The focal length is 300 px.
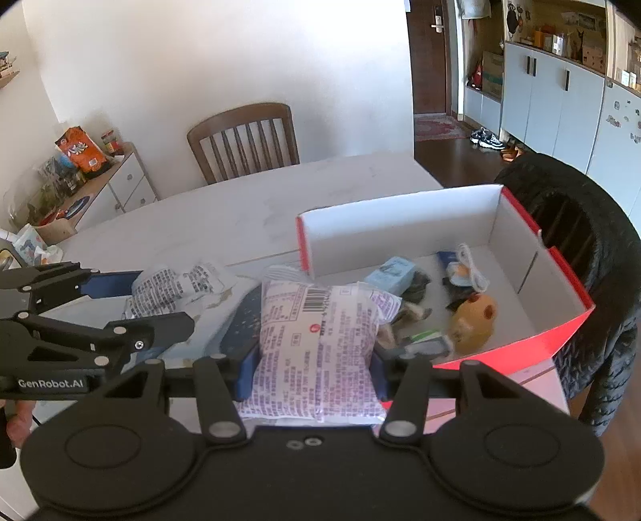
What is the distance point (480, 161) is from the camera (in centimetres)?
194.3

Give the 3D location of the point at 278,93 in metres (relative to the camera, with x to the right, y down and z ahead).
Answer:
(-0.147, -0.741, 1.062)

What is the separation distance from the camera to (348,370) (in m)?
0.105

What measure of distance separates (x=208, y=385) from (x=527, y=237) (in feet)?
1.199

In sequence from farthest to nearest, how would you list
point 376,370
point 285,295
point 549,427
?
1. point 285,295
2. point 376,370
3. point 549,427

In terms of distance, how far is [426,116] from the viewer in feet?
8.464

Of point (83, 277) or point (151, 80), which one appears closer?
point (83, 277)

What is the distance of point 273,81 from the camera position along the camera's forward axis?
1018 millimetres

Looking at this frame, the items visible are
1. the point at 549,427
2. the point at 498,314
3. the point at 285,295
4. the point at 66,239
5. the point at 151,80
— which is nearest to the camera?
the point at 549,427

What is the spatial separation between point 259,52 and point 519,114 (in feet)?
6.396

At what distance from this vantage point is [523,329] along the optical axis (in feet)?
0.991

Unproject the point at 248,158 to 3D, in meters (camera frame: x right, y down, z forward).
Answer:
(-0.294, -0.517, 1.242)

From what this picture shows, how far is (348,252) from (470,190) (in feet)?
0.594

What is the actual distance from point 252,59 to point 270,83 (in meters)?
0.129

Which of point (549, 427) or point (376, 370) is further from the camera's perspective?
point (376, 370)

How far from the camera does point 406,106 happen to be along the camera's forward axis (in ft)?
3.765

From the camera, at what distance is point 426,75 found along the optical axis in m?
2.303

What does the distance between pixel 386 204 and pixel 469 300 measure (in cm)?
14.9

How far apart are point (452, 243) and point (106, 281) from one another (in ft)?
1.349

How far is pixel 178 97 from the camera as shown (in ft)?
3.241

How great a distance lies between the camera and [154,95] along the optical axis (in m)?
0.954

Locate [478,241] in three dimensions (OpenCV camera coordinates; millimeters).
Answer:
(244, -49, 395)

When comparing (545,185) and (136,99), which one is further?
(136,99)
